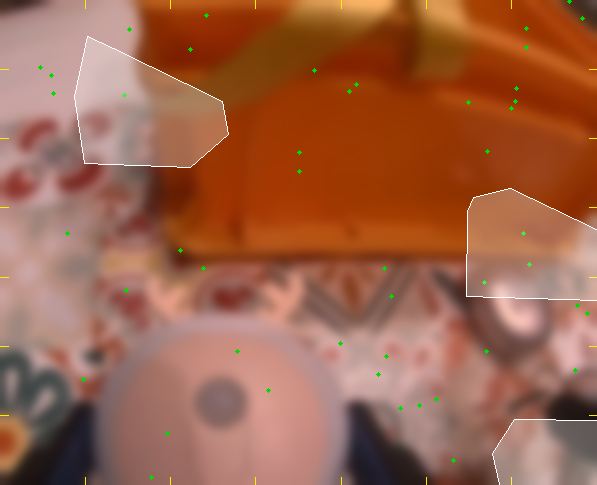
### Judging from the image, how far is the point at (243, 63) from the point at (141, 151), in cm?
17.2 cm

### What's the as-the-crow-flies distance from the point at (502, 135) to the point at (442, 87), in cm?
4.8 cm

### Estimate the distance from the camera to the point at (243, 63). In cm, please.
11.1 cm

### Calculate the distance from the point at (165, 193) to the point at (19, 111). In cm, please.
18.0 cm

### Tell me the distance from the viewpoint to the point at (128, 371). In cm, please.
9.4 cm

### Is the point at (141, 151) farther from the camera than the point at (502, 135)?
Yes

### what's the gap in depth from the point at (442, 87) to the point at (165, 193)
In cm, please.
10.0 cm

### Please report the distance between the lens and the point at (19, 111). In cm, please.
27.3 cm

